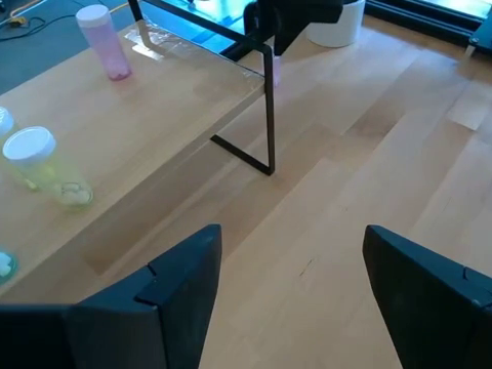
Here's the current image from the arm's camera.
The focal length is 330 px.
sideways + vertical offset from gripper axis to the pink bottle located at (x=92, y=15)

left 15.5cm, then up 9.8cm

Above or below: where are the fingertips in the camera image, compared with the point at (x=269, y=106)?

below

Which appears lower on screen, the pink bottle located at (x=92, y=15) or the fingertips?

the fingertips

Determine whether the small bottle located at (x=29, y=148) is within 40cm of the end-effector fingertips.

yes

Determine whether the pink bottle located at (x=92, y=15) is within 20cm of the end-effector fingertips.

no

